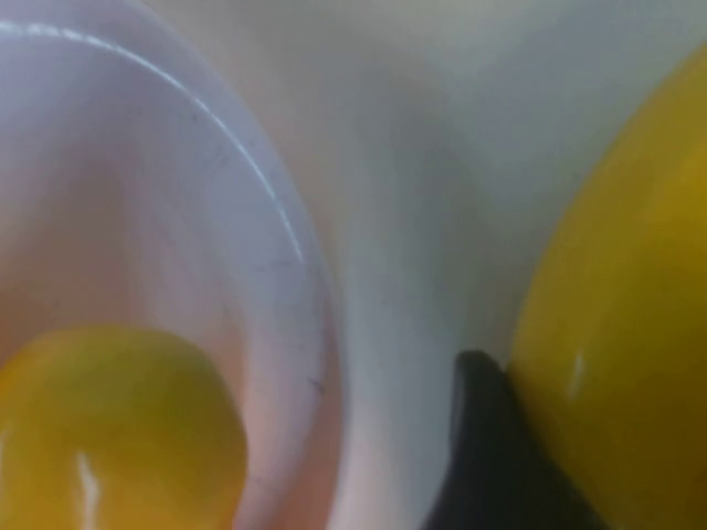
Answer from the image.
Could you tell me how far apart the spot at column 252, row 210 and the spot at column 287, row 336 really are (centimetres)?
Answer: Around 2.8 centimetres, point to point.
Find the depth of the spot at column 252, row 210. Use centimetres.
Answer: Around 14.0 centimetres.
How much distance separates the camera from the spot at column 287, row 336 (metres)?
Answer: The depth is 0.143 metres.
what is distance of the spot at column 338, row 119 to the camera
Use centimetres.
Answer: Close to 12.8 centimetres.
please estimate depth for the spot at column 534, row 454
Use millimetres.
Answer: Close to 81 millimetres.
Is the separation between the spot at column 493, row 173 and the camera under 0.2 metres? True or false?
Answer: true
